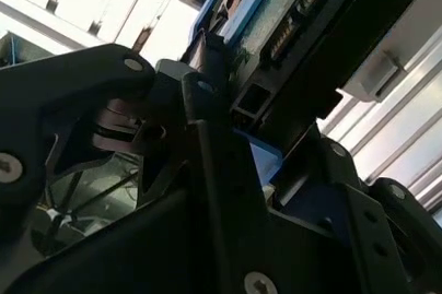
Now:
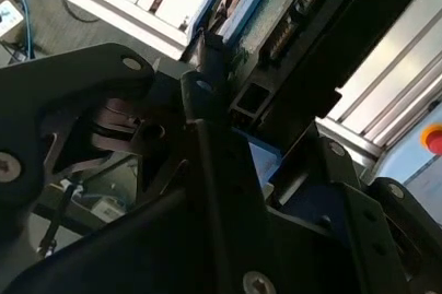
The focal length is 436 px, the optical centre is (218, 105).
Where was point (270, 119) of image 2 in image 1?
moved
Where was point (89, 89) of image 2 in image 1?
on the gripper
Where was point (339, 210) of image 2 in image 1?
on the gripper
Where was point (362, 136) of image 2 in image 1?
hidden
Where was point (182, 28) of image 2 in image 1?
hidden
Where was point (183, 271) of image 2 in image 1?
on the gripper
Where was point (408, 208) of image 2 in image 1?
on the gripper
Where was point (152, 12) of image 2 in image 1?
hidden
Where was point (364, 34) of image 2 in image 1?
on the gripper
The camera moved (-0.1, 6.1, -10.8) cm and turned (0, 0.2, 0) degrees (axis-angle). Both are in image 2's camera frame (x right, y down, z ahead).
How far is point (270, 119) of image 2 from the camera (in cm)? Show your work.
Match in image 1: it moved, so can't triangulate
Estimated depth ≈ 12.1 cm
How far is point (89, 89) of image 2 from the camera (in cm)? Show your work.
Match in image 1: it moves with the camera, so can't triangulate
Estimated depth ≈ 9.4 cm
